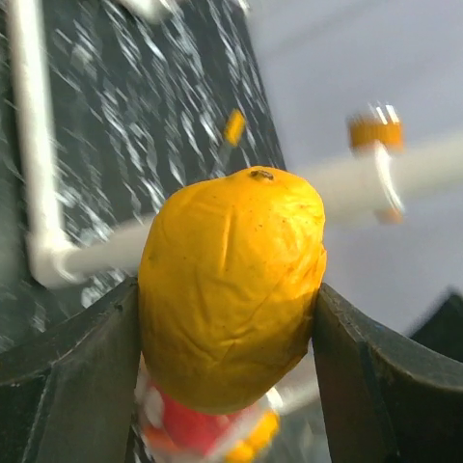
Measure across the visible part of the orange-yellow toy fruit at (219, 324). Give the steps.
Physical span ≈ 7.8 cm
Opposite edges: (200, 411), (254, 166)
Apparent span = √((254 − 200)² + (411 − 166)²) = 251 px
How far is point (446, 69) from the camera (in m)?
0.732
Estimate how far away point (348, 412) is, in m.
0.091
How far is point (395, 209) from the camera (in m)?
0.210
